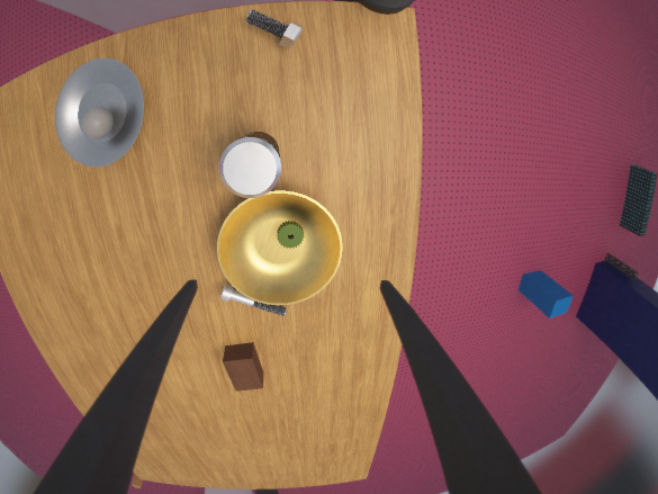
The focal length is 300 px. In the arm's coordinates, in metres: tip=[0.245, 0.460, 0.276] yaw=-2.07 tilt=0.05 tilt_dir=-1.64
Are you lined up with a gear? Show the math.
Gear: pixel (293, 231)
Spot straight below the gripper: (279, 166)
Gap right in the image ≈ 0.018 m
Gap up in the image ≈ -0.080 m
Image right, in the arm's axes = (cos(yaw), sin(yaw)) = (cos(-2.07), sin(-2.07)) = (-0.479, -0.878)
Image up, in the arm's axes = (-sin(yaw), cos(yaw)) = (0.878, -0.479)
Move = gap right × image right + gap up × image up = 0.018 × (-0.479, -0.878) + (-0.080) × (0.878, -0.479) = (-0.079, 0.023) m
Target = tip + move = (0.245, 0.460) + (-0.079, 0.023) = (0.166, 0.483) m
Length of the move = √((-0.079)² + 0.023²) = 0.082 m
Lined up (within 0.02 m)? 0.082 ≥ 0.02, so no
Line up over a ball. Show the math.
Ball: pixel (98, 123)
Spot straight below the gripper: (279, 166)
Gap right in the image ≈ -0.222 m
Gap up in the image ≈ 0.075 m
Image right, in the arm's axes = (cos(yaw), sin(yaw)) = (cos(-2.07), sin(-2.07)) = (-0.479, -0.878)
Image up, in the arm's axes = (-sin(yaw), cos(yaw)) = (0.878, -0.479)
Move = gap right × image right + gap up × image up = -0.222 × (-0.479, -0.878) + 0.075 × (0.878, -0.479) = (0.172, 0.159) m
Target = tip + move = (0.245, 0.460) + (0.172, 0.159) = (0.417, 0.619) m
Length of the move = √(0.172² + 0.159²) = 0.234 m
Lined up already (within 0.02 m)? 0.234 ≥ 0.02, so no
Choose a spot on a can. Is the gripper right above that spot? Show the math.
Can: pixel (251, 165)
Spot straight below the gripper: (279, 166)
Gap right in the image ≈ -0.024 m
Gap up in the image ≈ 0.022 m
Image right, in the arm's axes = (cos(yaw), sin(yaw)) = (cos(-2.07), sin(-2.07)) = (-0.479, -0.878)
Image up, in the arm's axes = (-sin(yaw), cos(yaw)) = (0.878, -0.479)
Move = gap right × image right + gap up × image up = -0.024 × (-0.479, -0.878) + 0.022 × (0.878, -0.479) = (0.031, 0.011) m
Target = tip + move = (0.245, 0.460) + (0.031, 0.011) = (0.276, 0.471) m
Length of the move = √(0.031² + 0.011²) = 0.033 m
Lined up (within 0.02 m)? 0.033 ≥ 0.02, so no
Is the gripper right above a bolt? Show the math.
Bolt: pixel (276, 27)
Spot straight below the gripper: (279, 166)
Gap right in the image ≈ -0.003 m
Gap up in the image ≈ 0.174 m
Image right, in the arm's axes = (cos(yaw), sin(yaw)) = (cos(-2.07), sin(-2.07)) = (-0.479, -0.878)
Image up, in the arm's axes = (-sin(yaw), cos(yaw)) = (0.878, -0.479)
Move = gap right × image right + gap up × image up = -0.003 × (-0.479, -0.878) + 0.174 × (0.878, -0.479) = (0.154, -0.081) m
Target = tip + move = (0.245, 0.460) + (0.154, -0.081) = (0.399, 0.379) m
Length of the move = √(0.154² + (-0.081)²) = 0.174 m
Lined up (within 0.02 m)? 0.174 ≥ 0.02, so no
